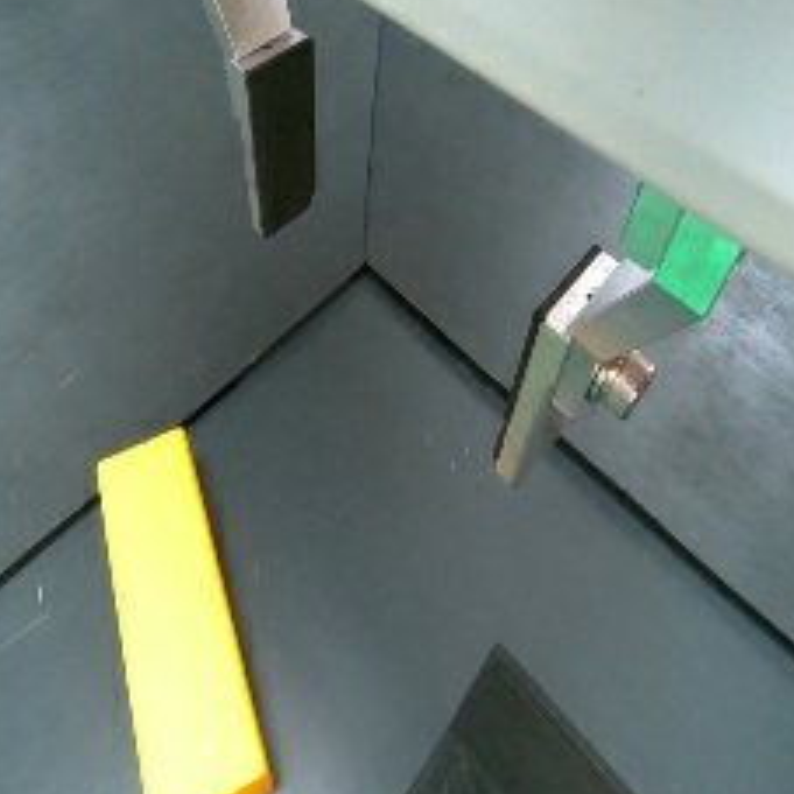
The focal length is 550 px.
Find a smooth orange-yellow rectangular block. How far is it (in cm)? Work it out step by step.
Location: (204, 760)
Endpoints: (125, 649), (232, 632)
Size in the image = √((232 − 125)² + (649 − 632)²) = 108 px
Physical size ≈ 4.9 cm
Distance = focal length × physical size ÷ size in the image = 550 × 4.9 ÷ 108 = 25.0 cm
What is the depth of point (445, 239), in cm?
37.5
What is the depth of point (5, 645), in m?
0.282
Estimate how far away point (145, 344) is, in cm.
32.6
